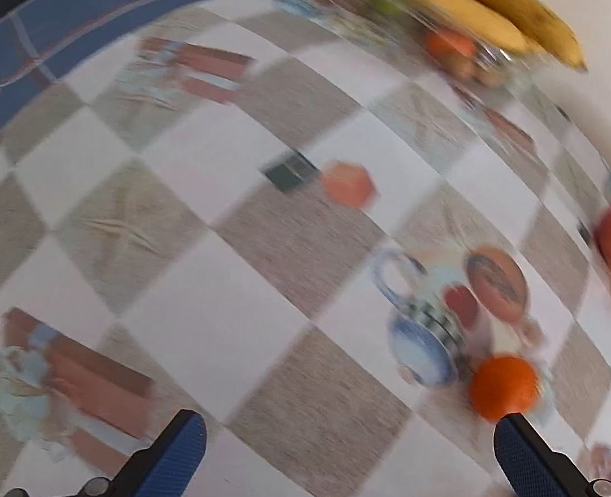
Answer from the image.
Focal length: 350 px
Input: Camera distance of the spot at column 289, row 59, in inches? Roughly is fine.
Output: 9 in
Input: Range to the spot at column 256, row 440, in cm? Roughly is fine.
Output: 13 cm
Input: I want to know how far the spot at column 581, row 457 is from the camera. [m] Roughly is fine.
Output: 0.15 m
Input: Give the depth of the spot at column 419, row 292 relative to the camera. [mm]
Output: 177 mm
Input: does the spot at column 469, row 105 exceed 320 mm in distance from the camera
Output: no
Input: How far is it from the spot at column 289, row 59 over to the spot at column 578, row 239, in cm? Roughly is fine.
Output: 27 cm
